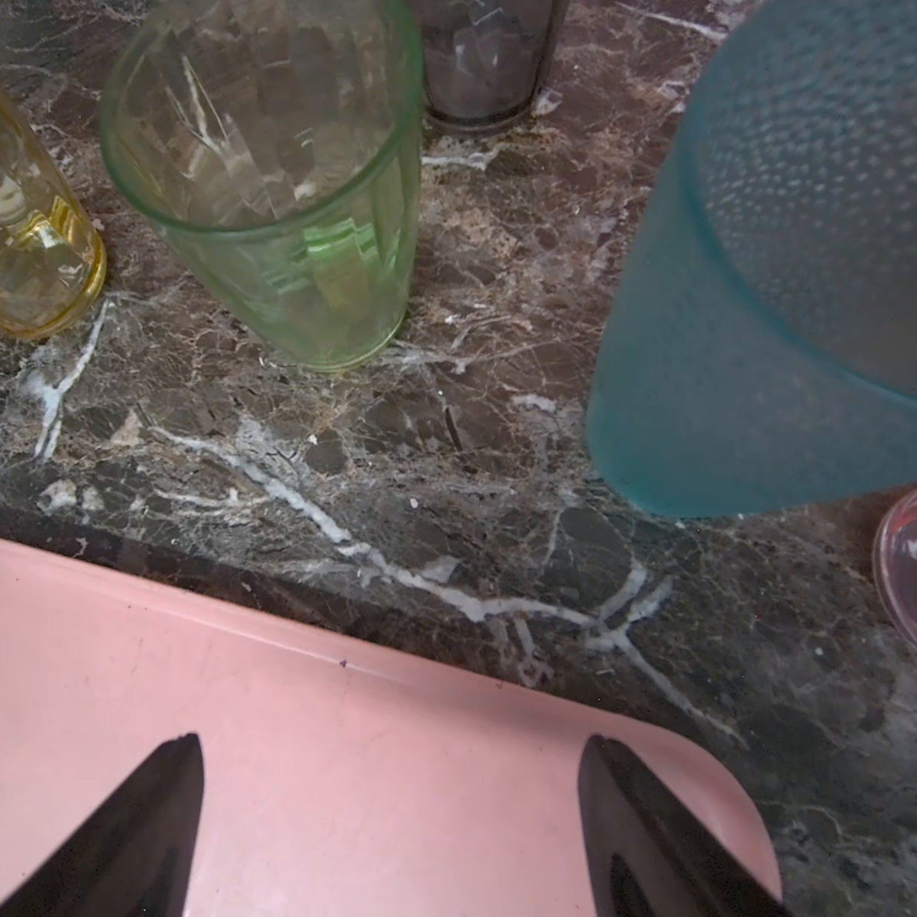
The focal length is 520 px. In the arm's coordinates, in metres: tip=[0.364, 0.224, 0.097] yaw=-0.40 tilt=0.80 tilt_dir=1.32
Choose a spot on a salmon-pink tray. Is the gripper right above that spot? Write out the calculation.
Salmon-pink tray: pixel (390, 772)
Going straight down, the gripper lands at: (417, 718)
Error right in the picture ≈ -0.009 m
Error up in the picture ≈ -0.015 m
Picture right, in the arm's axes = (cos(yaw), sin(yaw)) = (cos(-0.40), sin(-0.40)) = (0.921, -0.389)
Picture up, in the arm's axes = (-sin(yaw), cos(yaw)) = (0.389, 0.921)
Move = error right · picture right + error up · picture up = -0.009 · (0.921, -0.389) + (-0.015) · (0.389, 0.921) = (-0.014, -0.010) m
Goal = tip + move = (0.364, 0.224) + (-0.014, -0.010) = (0.350, 0.214) m
Length of the move = √((-0.014)² + (-0.010)²) = 0.017 m
Lined up (within 0.02 m)? 0.017 < 0.02, so yes
